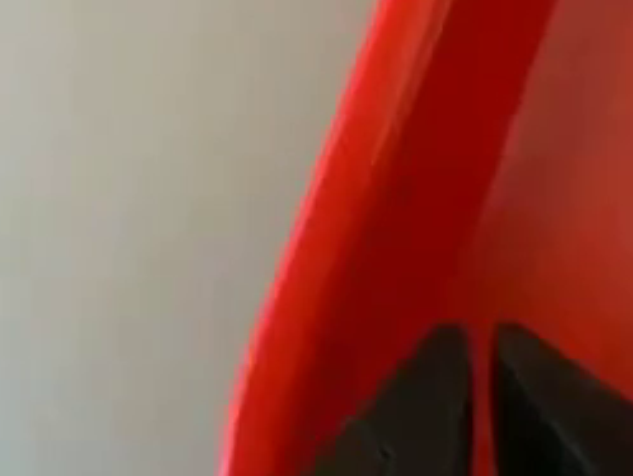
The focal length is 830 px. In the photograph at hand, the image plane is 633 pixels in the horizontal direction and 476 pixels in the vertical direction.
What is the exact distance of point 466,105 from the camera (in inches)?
5.03

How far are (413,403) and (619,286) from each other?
0.229 ft

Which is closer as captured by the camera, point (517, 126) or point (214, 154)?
point (517, 126)

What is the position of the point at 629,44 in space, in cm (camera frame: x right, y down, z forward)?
(5.3, -3.3, 13.5)

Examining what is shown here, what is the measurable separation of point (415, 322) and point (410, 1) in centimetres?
5.0

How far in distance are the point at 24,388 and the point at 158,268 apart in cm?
3.8

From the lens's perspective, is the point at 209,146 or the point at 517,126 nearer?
the point at 517,126

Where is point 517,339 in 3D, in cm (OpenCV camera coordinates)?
(2.4, 1.2, 9.7)

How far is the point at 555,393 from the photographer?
0.264 feet

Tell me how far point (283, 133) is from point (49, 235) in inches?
2.13

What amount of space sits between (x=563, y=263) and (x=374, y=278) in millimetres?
36

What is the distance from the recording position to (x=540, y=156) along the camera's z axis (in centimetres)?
13.8

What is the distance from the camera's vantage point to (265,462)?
11.5cm

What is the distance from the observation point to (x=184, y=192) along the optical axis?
17.1 centimetres

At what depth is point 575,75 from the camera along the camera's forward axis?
137 mm

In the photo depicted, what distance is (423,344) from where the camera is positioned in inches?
3.78

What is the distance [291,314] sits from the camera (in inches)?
4.59

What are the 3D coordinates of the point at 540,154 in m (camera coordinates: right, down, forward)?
(0.038, -0.014, 0.138)

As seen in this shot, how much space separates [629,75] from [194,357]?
0.099 metres

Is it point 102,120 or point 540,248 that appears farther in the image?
point 102,120

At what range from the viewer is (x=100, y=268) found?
17.5 centimetres
